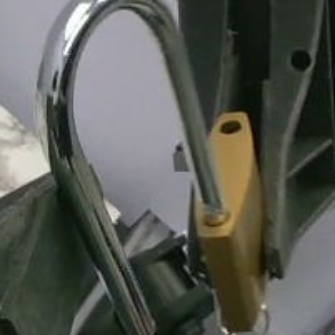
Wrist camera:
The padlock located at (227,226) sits 0.185 m from the camera.
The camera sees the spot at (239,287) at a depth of 0.197 m.
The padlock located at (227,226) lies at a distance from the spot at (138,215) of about 0.755 m.
